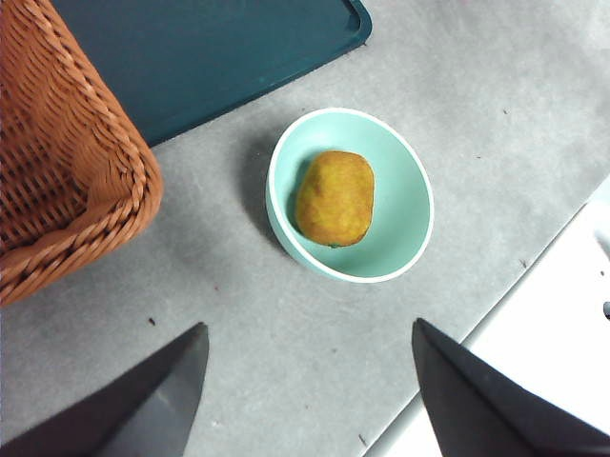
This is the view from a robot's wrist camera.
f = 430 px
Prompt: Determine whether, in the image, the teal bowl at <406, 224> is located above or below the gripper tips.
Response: above

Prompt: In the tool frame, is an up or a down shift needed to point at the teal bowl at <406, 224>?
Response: down

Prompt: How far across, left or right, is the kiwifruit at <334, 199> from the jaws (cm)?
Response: right: 1.3 centimetres

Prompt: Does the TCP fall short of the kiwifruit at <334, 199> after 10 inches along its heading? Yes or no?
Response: no

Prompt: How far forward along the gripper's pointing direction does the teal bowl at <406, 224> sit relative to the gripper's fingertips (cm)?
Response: about 18.9 centimetres

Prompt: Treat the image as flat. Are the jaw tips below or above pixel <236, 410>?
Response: above

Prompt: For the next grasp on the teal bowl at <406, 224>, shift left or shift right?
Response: right

